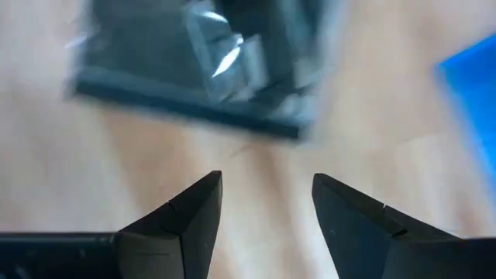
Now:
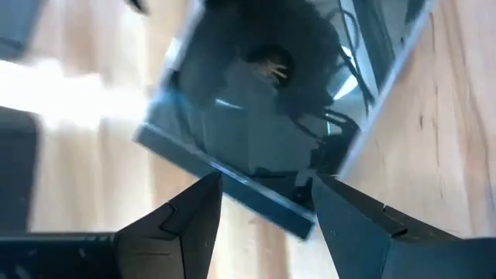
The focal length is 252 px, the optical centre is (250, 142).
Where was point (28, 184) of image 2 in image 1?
out of view
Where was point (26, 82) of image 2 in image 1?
out of view
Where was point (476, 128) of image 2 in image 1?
[418, 11]
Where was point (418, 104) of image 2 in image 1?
out of view
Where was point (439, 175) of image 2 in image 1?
[397, 60]
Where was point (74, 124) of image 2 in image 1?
out of view
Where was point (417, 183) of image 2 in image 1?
[381, 71]
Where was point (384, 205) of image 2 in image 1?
on the gripper
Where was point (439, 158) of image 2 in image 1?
[395, 44]
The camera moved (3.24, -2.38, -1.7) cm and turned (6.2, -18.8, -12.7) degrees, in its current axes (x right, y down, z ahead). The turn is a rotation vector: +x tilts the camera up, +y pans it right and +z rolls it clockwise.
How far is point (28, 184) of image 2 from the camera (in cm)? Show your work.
Match in image 1: out of view, so can't triangulate
Depth ≈ 19.6 cm
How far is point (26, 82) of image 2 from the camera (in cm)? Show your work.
Match in image 1: out of view, so can't triangulate
Depth ≈ 20.6 cm
